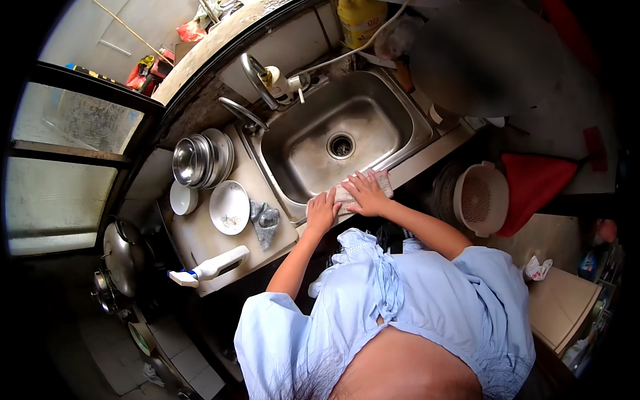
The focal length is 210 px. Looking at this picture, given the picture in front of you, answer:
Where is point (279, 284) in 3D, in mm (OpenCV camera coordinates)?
(-84, 184, 404)

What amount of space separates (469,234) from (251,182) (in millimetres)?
754

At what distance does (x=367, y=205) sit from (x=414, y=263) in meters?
0.266

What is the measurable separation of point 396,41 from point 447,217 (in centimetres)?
55.1

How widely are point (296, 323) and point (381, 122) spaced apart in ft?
2.360

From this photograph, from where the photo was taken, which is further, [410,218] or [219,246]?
[219,246]

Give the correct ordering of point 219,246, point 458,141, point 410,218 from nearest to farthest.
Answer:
point 410,218 < point 458,141 < point 219,246

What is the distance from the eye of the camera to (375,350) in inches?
6.48

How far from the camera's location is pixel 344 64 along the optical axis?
51.5 centimetres

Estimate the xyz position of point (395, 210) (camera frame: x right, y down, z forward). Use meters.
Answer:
(0.176, 0.030, 0.449)

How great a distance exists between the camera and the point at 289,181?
2.581 ft

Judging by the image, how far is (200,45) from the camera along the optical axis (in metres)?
0.465

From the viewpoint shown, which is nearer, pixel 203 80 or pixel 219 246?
pixel 203 80

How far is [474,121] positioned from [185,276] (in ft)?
2.785

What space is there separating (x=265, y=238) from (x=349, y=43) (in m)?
0.656

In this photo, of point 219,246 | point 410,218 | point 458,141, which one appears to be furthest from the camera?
point 219,246

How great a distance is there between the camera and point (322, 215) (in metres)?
0.527

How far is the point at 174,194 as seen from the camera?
65.6 cm

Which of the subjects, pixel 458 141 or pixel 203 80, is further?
pixel 458 141

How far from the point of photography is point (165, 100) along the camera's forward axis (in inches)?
18.69

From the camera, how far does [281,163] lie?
798 millimetres

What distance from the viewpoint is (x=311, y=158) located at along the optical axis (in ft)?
2.585

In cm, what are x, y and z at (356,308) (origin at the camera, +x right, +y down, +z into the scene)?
(4.5, 13.5, 22.1)
